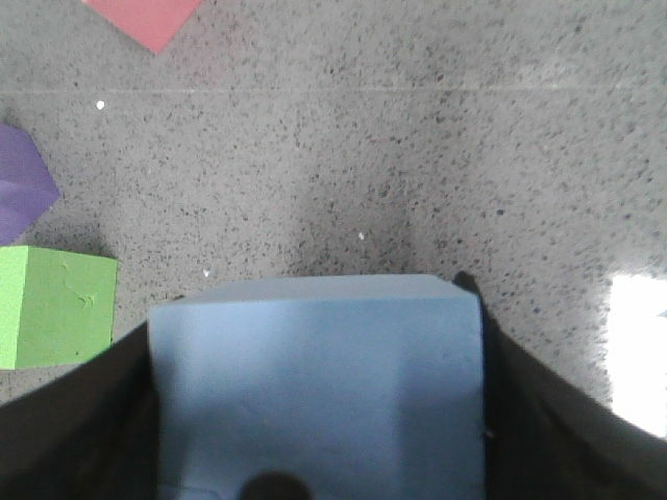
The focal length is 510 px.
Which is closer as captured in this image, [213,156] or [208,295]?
[208,295]

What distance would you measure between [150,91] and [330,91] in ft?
0.404

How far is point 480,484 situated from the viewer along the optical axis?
88mm

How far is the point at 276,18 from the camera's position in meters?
0.303

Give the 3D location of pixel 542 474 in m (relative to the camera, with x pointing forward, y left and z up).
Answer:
(0.076, -0.031, -0.036)

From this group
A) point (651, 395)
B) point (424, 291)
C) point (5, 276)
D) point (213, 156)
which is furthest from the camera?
point (213, 156)

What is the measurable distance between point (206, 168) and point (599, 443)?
26.5 cm

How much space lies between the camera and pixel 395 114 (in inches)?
10.50

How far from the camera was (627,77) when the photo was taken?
23.2 centimetres

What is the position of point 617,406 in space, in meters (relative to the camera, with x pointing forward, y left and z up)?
(0.211, -0.116, -0.074)

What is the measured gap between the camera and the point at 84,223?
12.78 inches

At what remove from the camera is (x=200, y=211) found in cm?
29.7

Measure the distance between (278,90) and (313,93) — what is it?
0.022 m

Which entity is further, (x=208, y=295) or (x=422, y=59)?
(x=422, y=59)

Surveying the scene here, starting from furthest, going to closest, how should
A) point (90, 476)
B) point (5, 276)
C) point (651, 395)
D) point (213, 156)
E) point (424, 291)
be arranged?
point (213, 156)
point (5, 276)
point (651, 395)
point (424, 291)
point (90, 476)

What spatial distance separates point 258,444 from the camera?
3.48 inches

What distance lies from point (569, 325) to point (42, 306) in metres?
0.251

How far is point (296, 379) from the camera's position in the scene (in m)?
0.088

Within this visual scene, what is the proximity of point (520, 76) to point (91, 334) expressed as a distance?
0.265 meters

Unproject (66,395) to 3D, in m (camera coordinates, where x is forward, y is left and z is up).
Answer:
(0.075, 0.039, -0.024)

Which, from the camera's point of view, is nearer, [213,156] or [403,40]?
[403,40]

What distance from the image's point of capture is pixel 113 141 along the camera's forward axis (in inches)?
12.95

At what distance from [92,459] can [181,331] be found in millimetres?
24
